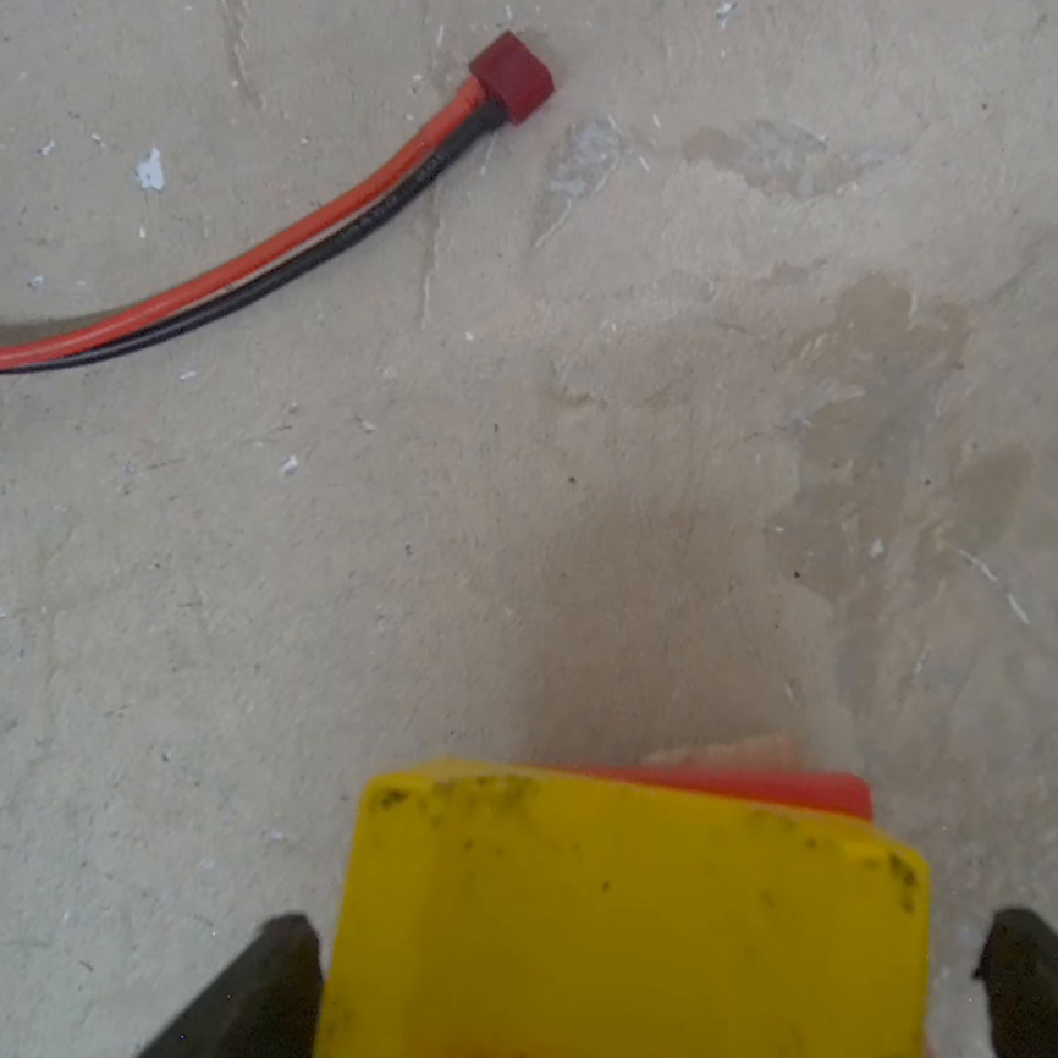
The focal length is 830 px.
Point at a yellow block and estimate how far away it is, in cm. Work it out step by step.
Position in the image: (685, 938)
Opposite edges: (340, 916), (922, 1015)
Size in the image = sqrt((922 - 340)**2 + (1015 - 916)**2) = 590 px
True size ~ 5.8 cm
Depth = focal length * true size / size in the image = 830 * 5.8 / 590 = 8.2 cm
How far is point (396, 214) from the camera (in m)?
0.163
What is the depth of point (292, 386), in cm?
15.6
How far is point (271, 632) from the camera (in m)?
0.147
